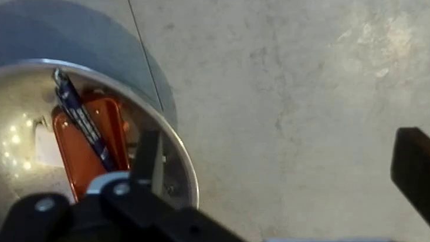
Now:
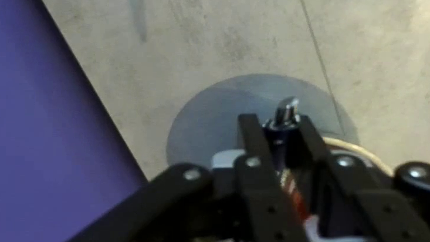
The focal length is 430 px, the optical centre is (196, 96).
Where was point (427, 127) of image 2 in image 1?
[254, 97]
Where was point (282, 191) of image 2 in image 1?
on the gripper
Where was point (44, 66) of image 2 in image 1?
out of view
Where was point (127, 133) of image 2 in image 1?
out of view
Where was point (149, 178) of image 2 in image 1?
out of view
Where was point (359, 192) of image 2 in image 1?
on the gripper
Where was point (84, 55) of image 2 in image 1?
out of view
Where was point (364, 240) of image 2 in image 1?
on the gripper
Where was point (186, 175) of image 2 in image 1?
on the gripper
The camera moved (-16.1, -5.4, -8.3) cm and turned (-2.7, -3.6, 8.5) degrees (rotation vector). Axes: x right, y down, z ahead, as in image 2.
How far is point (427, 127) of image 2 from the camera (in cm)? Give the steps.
Same point in image 1: (254, 97)
Lens distortion: small
With the camera's turn undone = (254, 97) rotated by (2.7, 3.6, -8.5) degrees = (280, 66)
Shift in x = 280 - 427 = -147 px
Pixels from centre = 280 - 196 = 84 px
Depth = (focal length * move right - pixels from centre * move ahead) / shift = (430 * (-16.1) - 84 * (-8.3)) / (-147) = (-6923 - (-697.2)) / (-147) = -6225.8 / (-147) = 42.4 cm
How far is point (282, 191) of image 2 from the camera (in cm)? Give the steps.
Same point in image 1: it moves with the camera, so can't triangulate
Depth ≈ 10.6 cm
